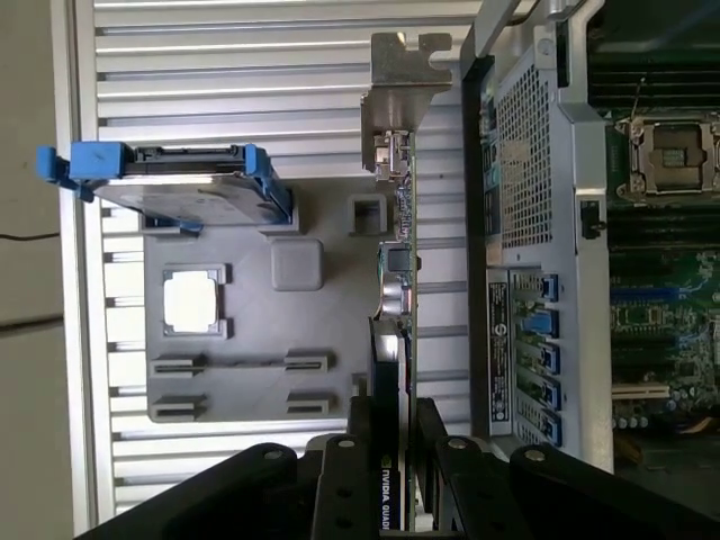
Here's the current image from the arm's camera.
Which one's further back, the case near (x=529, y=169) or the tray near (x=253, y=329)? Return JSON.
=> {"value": "tray"}
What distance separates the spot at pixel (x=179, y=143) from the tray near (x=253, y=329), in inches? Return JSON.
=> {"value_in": 6.9}
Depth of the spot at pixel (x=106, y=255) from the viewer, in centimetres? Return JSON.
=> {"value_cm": 38.7}
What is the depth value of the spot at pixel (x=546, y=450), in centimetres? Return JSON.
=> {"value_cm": 11.1}
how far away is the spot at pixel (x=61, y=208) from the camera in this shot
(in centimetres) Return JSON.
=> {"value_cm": 38.5}
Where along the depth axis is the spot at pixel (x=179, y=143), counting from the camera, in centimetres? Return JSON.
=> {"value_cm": 39.0}
